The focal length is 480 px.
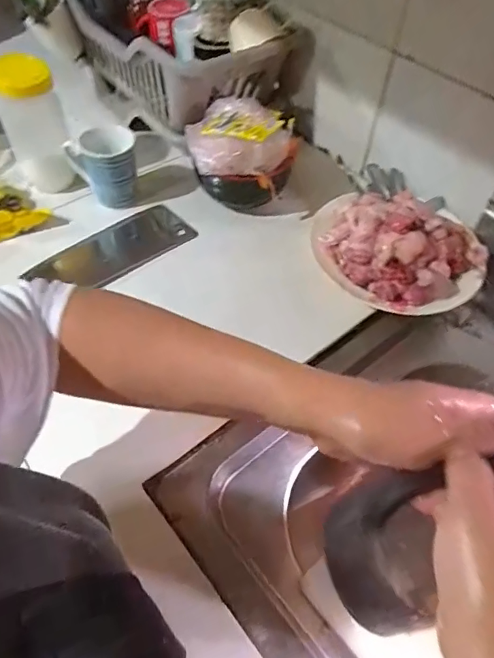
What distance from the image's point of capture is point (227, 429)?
499 mm

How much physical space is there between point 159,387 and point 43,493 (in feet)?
0.284

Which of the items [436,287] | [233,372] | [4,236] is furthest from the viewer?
[4,236]

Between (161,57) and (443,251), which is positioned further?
(161,57)

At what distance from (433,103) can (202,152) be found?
31.6 cm

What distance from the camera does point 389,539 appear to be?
33.9 centimetres

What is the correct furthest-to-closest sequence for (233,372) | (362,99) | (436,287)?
(362,99), (436,287), (233,372)

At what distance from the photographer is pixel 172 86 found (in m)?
0.688

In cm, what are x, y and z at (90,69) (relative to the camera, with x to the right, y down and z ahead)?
(-27.5, -45.5, 84.9)

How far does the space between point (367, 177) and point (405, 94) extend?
0.435 feet

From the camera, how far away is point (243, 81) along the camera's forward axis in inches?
28.52

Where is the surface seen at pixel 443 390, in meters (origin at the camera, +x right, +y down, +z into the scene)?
(0.114, 0.036, 0.279)

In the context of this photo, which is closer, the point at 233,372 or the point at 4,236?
the point at 233,372

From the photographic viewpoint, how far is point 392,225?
0.564 metres

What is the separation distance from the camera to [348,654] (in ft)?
1.320

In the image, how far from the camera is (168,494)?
0.459 metres

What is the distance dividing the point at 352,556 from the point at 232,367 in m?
0.180

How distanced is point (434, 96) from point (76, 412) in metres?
0.588

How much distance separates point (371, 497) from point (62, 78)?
873mm

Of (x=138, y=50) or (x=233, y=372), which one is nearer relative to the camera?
(x=233, y=372)

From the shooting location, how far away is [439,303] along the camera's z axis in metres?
0.566

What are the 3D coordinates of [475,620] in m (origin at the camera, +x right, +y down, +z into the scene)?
(0.087, 0.111, 0.182)

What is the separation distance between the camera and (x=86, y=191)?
702 mm
